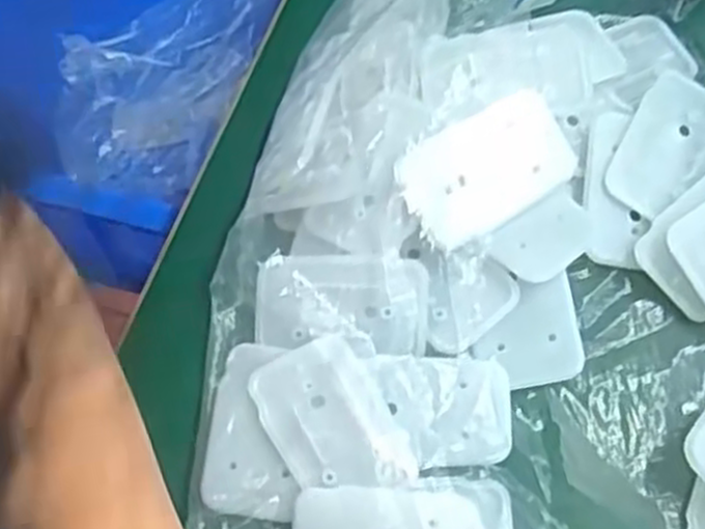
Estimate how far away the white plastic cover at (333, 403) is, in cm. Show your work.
Edge pixels: (310, 342), (393, 486)
True size ~ 6.4 cm
Apparent size = sqrt((393 - 310)**2 + (486 - 342)**2) = 166 px
Focal length ~ 830 px
Distance = focal length * true size / apparent size = 830 * 6.4 / 166 = 32.0 cm
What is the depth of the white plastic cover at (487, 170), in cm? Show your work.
Edge pixels: (408, 213), (559, 125)
True size ~ 7.0 cm
Apparent size = sqrt((559 - 408)**2 + (213 - 125)**2) = 175 px
Distance = focal length * true size / apparent size = 830 * 7.0 / 175 = 33.2 cm
